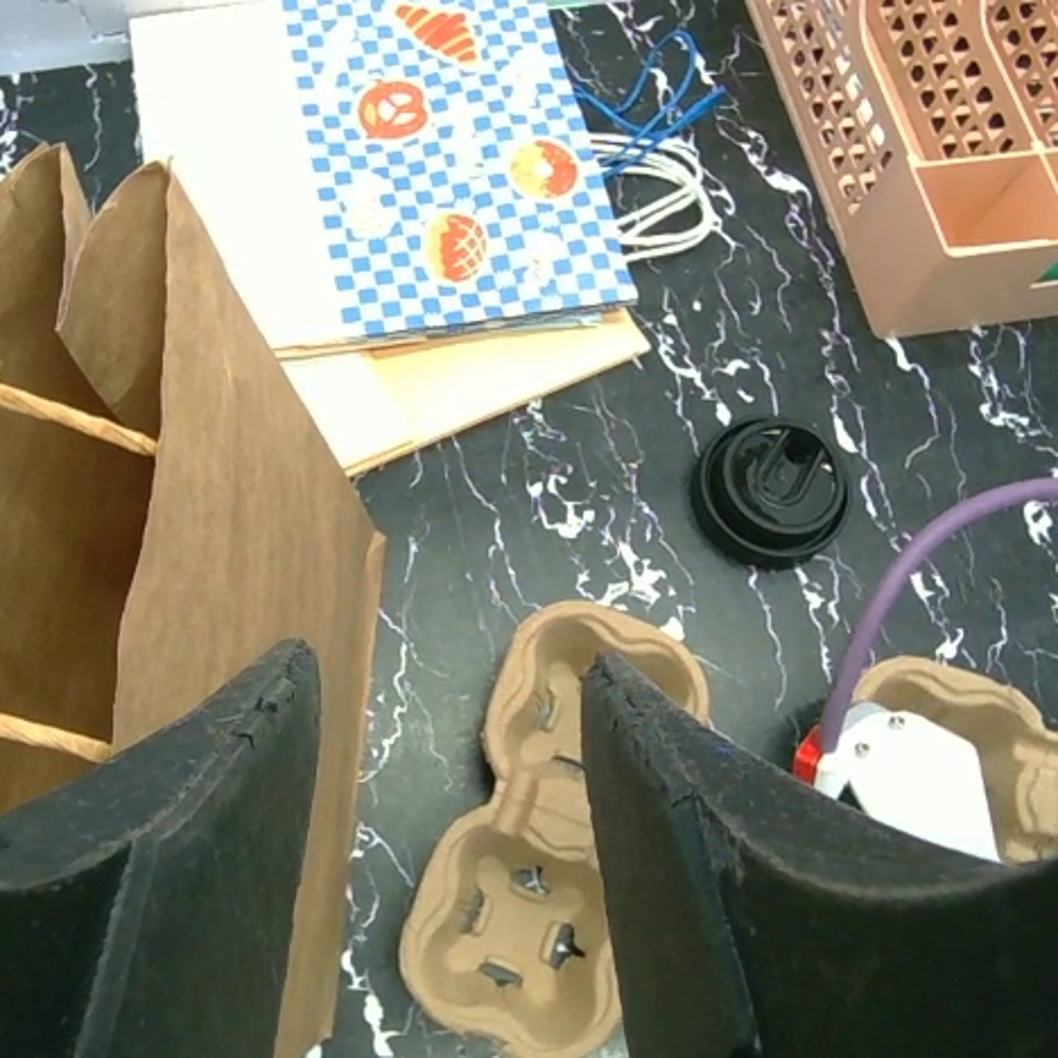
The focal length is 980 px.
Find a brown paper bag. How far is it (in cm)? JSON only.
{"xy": [62, 566], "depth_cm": 35.0}
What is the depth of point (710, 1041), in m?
0.073
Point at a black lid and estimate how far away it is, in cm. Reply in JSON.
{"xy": [769, 480], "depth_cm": 55.1}
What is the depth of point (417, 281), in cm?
57.6
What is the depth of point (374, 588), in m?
0.536
